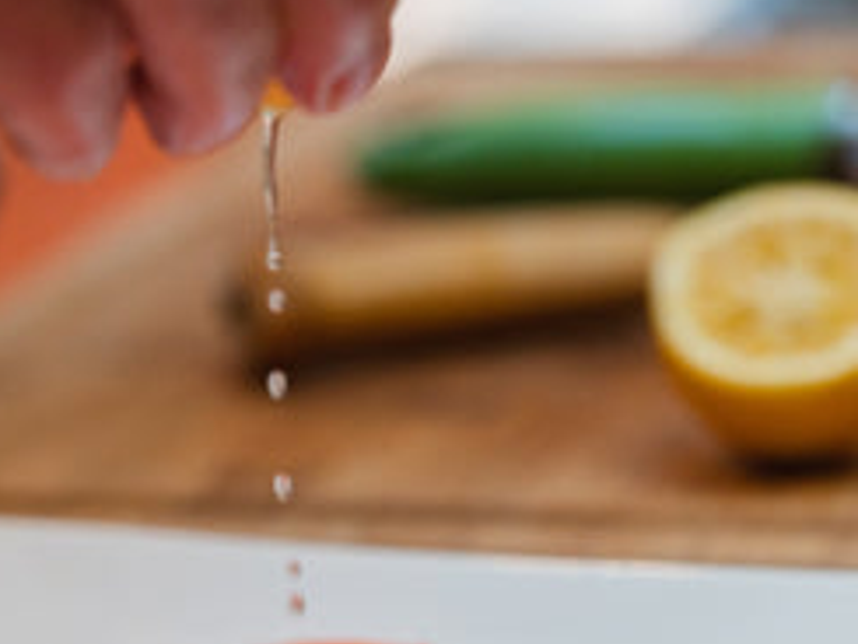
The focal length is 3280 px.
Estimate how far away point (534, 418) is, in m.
0.72
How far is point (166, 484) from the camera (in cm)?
70.4
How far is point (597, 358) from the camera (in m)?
0.76
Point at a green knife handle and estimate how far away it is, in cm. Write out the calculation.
Location: (614, 145)
Edges: (358, 166), (838, 127)
Apparent size = √((838 − 358)² + (166 − 127)²) = 482 px
Real size ≈ 12.0 cm
Depth = focal length × real size / apparent size = 3280 × 12.0 / 482 = 81.7 cm
